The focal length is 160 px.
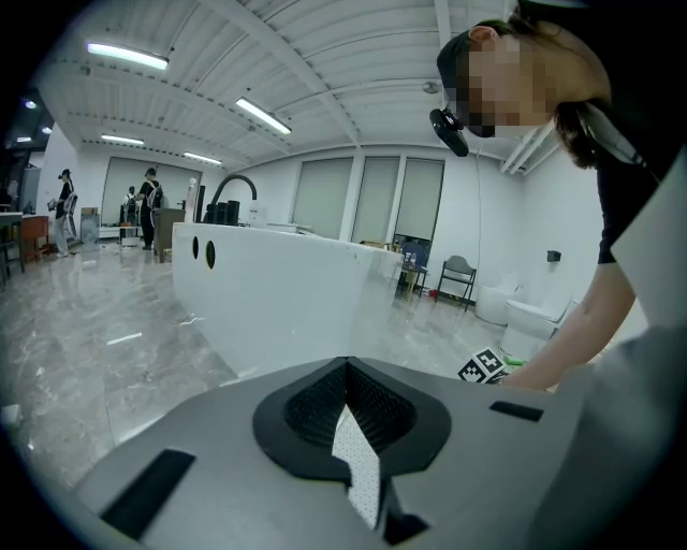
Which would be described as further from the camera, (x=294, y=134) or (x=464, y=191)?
(x=294, y=134)

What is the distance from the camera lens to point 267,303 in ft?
1.186

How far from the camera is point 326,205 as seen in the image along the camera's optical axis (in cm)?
372.8

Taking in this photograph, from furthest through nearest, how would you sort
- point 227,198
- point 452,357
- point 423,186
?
point 227,198
point 423,186
point 452,357

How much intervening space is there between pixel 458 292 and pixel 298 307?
3.215 metres

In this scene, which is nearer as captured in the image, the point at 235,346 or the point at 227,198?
the point at 235,346

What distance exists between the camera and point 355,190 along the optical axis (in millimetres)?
3291

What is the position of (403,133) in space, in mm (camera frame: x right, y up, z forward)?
(1156, 2799, 2460)

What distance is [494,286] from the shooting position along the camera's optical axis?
2.375 m

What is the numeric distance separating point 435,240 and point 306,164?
374.8cm

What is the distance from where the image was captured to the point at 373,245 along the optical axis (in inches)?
70.93

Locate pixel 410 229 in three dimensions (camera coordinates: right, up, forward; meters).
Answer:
(1.359, 0.968, 3.102)

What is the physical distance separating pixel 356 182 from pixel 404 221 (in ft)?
4.428

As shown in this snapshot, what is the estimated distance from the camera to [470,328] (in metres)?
1.487

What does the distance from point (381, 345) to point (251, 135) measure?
5.100 metres

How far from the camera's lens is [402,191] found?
3042mm

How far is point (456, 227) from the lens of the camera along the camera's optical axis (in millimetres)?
2596

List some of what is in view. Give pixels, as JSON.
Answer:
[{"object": "dotted white strip", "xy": [361, 472]}]
